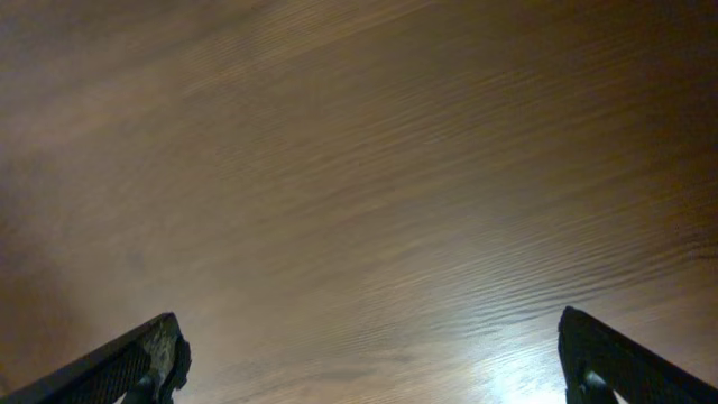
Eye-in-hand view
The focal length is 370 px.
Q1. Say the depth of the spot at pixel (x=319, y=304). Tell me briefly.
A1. The spot at pixel (x=319, y=304) is at a depth of 30.9 cm.

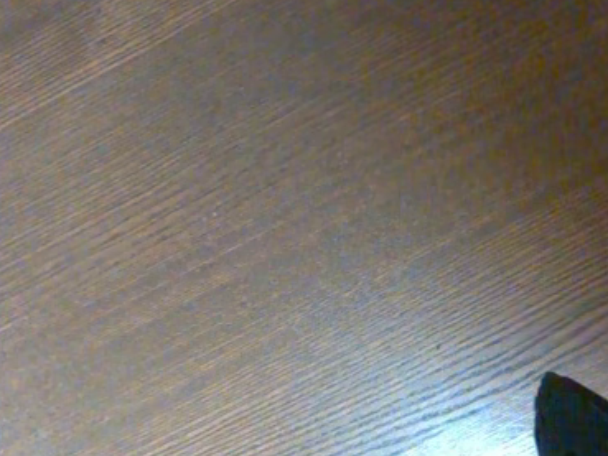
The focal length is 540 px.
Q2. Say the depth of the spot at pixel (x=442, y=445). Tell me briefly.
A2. The spot at pixel (x=442, y=445) is at a depth of 31.4 cm.

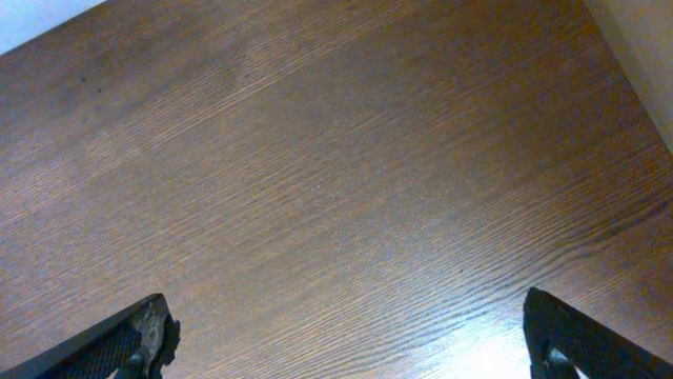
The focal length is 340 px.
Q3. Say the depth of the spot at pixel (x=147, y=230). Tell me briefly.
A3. The spot at pixel (x=147, y=230) is at a depth of 31.3 cm.

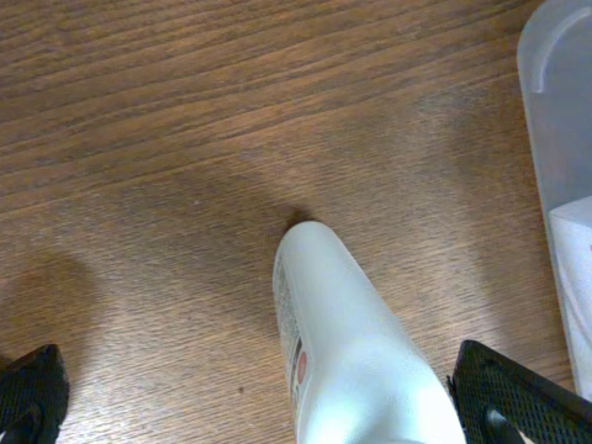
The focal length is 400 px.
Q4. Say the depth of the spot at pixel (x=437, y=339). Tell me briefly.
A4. The spot at pixel (x=437, y=339) is at a depth of 18.0 cm.

